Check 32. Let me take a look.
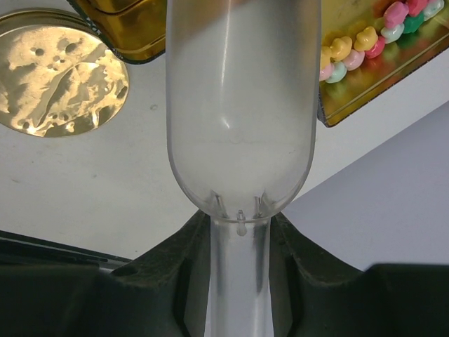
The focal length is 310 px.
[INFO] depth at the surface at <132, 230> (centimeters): 39.1
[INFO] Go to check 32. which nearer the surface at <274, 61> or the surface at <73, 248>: surface at <274, 61>
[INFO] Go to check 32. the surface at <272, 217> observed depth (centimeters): 11.6
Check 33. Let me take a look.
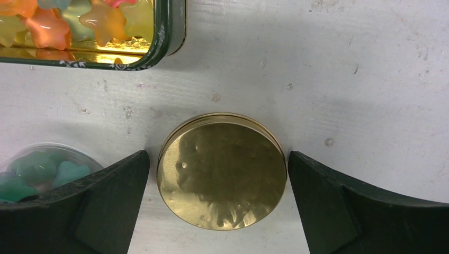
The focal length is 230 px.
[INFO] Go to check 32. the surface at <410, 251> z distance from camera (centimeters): 53.0
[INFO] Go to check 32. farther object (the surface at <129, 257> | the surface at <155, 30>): surface at <129, 257>
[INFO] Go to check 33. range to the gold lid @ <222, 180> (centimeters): 14.3
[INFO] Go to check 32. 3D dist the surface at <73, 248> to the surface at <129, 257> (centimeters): 10.2
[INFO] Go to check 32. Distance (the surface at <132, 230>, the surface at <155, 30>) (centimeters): 28.4
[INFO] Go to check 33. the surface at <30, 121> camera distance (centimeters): 14.1
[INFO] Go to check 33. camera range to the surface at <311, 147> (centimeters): 14.8
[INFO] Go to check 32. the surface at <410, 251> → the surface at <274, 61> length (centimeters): 56.9
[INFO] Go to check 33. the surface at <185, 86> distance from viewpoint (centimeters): 13.4
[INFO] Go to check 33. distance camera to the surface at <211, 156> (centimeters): 13.7
